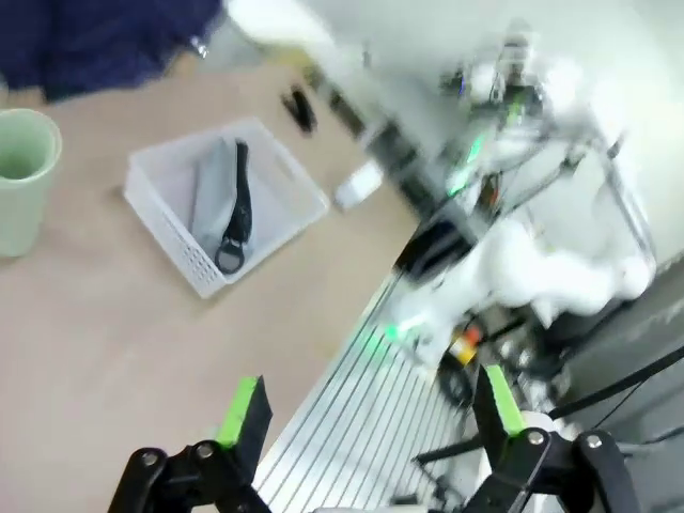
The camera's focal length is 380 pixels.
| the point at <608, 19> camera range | 185 centimeters. |
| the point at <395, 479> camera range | 68 centimeters. |
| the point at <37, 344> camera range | 31 centimeters. |
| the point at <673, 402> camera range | 185 centimeters. |
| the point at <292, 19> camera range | 123 centimeters. |
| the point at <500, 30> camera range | 220 centimeters. |
